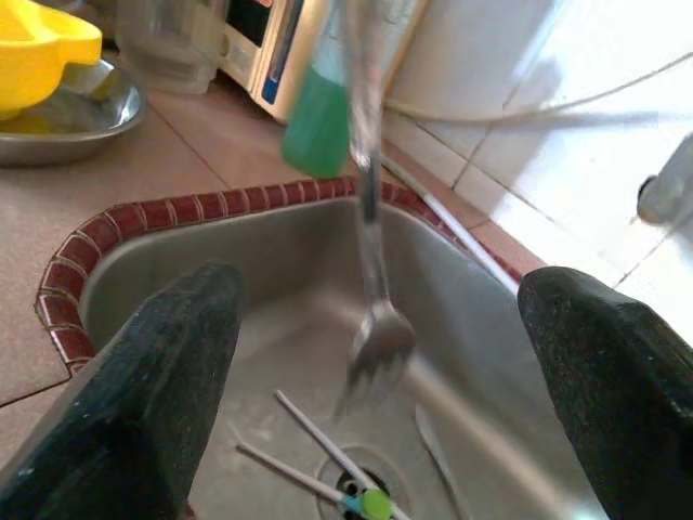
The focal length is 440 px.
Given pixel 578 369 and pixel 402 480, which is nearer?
pixel 578 369

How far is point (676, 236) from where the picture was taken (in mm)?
365

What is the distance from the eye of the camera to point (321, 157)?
0.362 metres

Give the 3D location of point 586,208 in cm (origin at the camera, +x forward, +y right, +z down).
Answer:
(40.1, 22.4, -4.5)

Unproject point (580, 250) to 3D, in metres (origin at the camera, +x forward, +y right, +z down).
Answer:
(0.411, 0.224, -0.006)

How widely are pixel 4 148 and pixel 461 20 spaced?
406mm

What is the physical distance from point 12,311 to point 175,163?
0.514ft

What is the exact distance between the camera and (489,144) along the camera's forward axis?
0.442 m

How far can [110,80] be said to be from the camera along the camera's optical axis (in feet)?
0.958

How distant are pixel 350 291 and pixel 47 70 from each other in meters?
0.302

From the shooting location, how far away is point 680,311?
1.225 feet

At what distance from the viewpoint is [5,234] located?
0.204 meters

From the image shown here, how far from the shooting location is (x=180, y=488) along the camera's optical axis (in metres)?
0.067

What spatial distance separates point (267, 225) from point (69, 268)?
15.0 centimetres

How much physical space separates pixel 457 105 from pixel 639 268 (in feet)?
0.766

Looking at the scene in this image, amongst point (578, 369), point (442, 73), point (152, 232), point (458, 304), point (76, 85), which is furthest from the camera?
point (442, 73)

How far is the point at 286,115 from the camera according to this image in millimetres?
377

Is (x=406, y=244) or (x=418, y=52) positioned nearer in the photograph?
(x=406, y=244)

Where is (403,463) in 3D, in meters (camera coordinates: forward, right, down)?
(0.373, 0.050, 0.178)

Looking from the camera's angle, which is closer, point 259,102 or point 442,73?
point 259,102

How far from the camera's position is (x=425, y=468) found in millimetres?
375

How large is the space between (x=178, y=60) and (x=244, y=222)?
0.179 metres

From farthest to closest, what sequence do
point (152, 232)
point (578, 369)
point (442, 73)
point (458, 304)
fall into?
1. point (442, 73)
2. point (458, 304)
3. point (152, 232)
4. point (578, 369)
